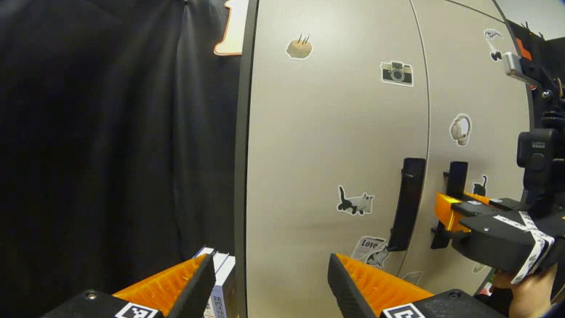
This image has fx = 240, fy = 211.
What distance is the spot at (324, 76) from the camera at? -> Approx. 27.2 cm.
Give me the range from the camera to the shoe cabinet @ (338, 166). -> Approx. 28.2 cm.
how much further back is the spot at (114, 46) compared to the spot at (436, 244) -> Approx. 15.6 cm.
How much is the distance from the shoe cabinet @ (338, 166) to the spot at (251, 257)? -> Approx. 19.4 cm.
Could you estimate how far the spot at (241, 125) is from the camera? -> Approx. 28.5 cm.
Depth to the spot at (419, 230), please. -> Approx. 27.9 cm.
